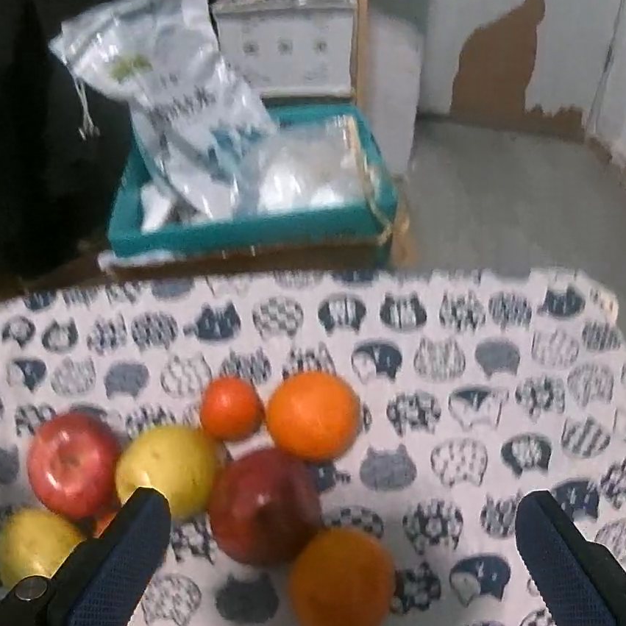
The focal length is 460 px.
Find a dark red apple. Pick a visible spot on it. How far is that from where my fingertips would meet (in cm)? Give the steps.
Where the fingertips would meet: pixel (347, 498), depth ≈ 12.9 cm
Dark red apple: pixel (262, 506), depth ≈ 23.4 cm
Forward = object depth - fingertip depth = 23.4 - 12.9 = 10.5 cm
Right of the fingertips ≈ -4.4 cm
Down from the fingertips ≈ 3.5 cm
Total distance = sqrt(forward^2 + right^2 + down^2) = sqrt(10.5^2 + (-4.4)^2 + 3.5^2) = 11.9 cm
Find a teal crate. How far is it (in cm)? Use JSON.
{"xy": [353, 223], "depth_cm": 51.2}
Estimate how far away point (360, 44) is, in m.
0.574
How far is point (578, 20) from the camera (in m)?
1.060
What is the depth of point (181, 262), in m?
0.509
